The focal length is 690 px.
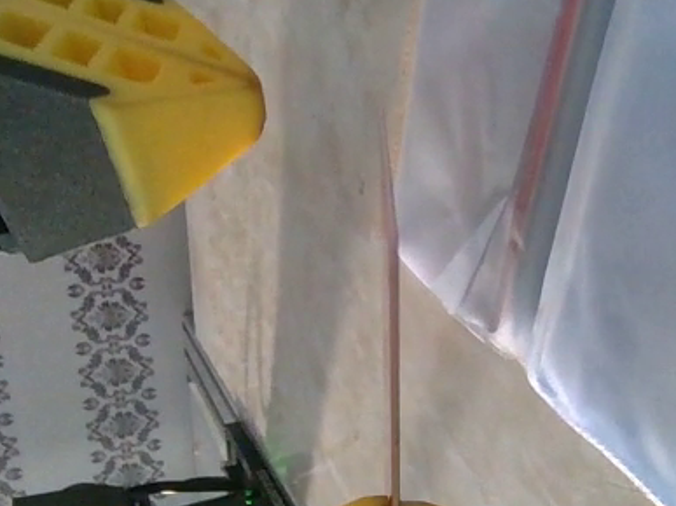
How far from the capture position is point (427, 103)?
0.609ft

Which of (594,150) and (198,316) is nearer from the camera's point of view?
(594,150)

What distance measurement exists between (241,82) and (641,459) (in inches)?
4.70

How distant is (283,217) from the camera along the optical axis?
0.353 m

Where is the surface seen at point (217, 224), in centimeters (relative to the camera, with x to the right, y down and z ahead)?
(-8.6, -2.0, 50.5)

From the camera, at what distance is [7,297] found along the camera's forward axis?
0.652 metres

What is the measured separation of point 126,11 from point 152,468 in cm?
66.1

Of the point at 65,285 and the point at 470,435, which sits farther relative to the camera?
the point at 65,285

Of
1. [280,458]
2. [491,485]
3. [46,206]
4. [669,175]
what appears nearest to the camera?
[669,175]

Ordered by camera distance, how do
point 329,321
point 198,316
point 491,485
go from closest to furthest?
point 491,485 < point 329,321 < point 198,316

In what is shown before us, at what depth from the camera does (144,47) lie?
161mm

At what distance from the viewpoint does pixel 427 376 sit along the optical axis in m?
0.224

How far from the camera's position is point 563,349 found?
0.479 ft

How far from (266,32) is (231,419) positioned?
12.42 inches

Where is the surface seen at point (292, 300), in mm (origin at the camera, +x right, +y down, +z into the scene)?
(-23, 25, 355)

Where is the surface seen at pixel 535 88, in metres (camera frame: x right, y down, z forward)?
(0.043, -0.036, 0.148)

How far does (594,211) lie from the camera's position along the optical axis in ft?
0.443

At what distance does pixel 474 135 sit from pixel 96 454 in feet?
2.166

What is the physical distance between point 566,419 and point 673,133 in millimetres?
66

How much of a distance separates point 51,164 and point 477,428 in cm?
13.2

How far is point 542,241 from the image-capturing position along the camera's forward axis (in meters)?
0.150

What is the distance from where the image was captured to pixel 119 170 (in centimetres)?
15.5

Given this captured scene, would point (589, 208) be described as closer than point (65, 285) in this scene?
Yes
